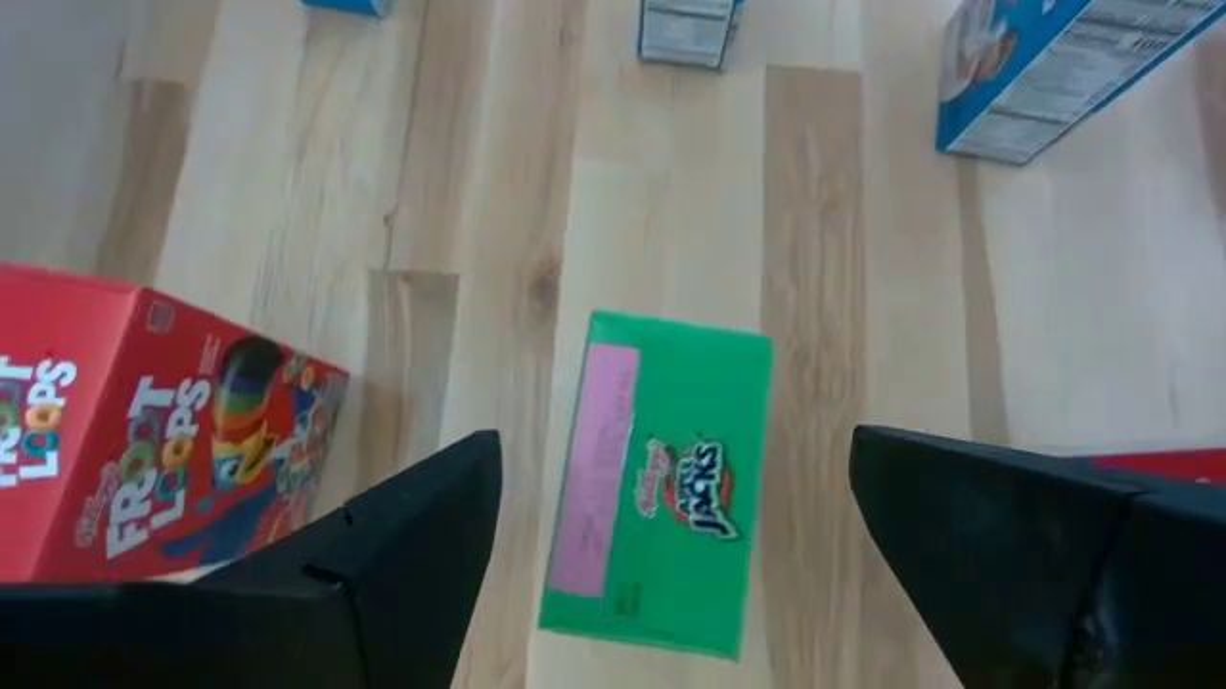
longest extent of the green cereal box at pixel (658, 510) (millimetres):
69
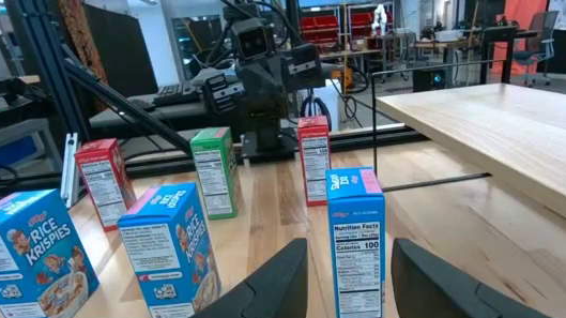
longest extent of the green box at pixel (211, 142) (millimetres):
133
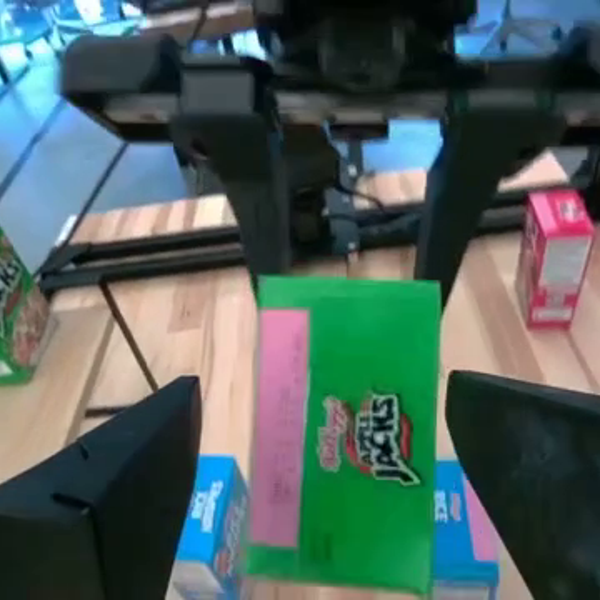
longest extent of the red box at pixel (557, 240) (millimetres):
138
